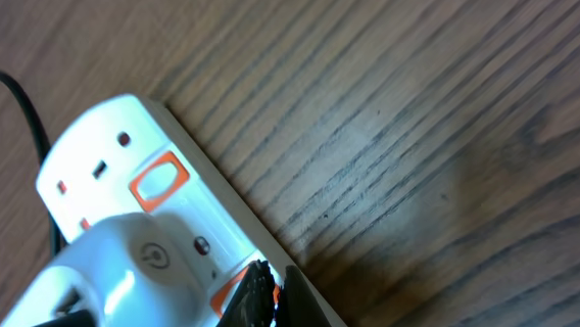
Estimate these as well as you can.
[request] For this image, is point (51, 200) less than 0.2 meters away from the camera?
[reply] yes
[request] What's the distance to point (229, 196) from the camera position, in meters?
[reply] about 0.130 meters
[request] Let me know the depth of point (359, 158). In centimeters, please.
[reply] about 12.2 centimeters
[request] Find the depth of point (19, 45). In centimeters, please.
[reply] about 19.6 centimeters
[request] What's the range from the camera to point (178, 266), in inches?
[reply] about 4.0 inches
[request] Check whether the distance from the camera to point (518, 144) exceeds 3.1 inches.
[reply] yes
